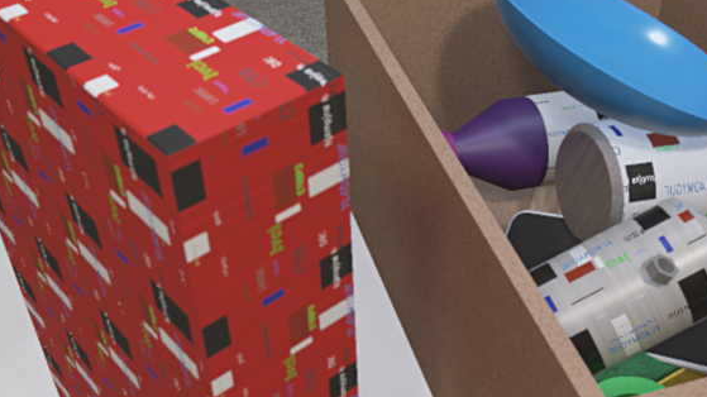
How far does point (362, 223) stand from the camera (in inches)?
24.97

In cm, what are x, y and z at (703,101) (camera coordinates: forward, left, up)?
(54.3, -20.7, 5.7)

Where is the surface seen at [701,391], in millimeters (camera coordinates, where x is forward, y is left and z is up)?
(319, -121, -67)

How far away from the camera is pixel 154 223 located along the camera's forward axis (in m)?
0.248

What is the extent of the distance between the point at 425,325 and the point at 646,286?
127 mm

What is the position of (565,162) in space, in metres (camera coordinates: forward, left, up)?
(0.552, -0.127, 0.022)

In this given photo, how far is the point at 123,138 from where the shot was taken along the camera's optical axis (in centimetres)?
23.8

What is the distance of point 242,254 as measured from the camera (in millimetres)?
253

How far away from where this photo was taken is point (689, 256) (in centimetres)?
44.5

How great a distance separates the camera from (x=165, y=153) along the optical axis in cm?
22.0

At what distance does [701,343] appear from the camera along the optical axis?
1.607 feet

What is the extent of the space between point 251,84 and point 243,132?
1.7cm

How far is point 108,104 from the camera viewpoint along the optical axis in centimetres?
23.7

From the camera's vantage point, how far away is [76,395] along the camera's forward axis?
1.510 feet
